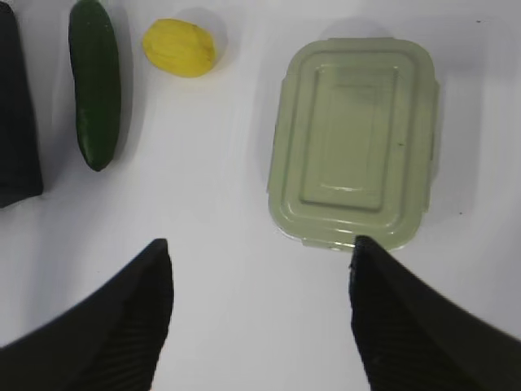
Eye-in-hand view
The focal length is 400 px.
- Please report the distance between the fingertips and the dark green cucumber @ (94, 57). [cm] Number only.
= 33.8
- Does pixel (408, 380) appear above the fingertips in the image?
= no
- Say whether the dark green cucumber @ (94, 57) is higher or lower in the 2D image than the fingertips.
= higher
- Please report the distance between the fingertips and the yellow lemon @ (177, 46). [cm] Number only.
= 28.2
